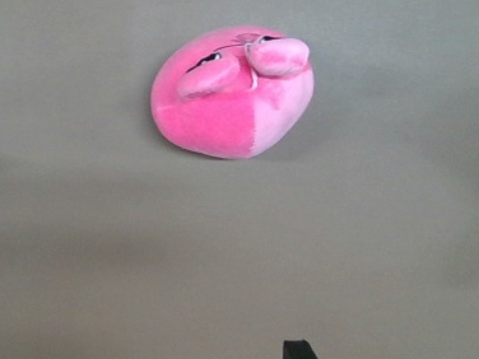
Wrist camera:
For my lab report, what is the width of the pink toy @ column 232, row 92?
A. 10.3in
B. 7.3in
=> B
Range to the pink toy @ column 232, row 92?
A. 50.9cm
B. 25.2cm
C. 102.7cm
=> A
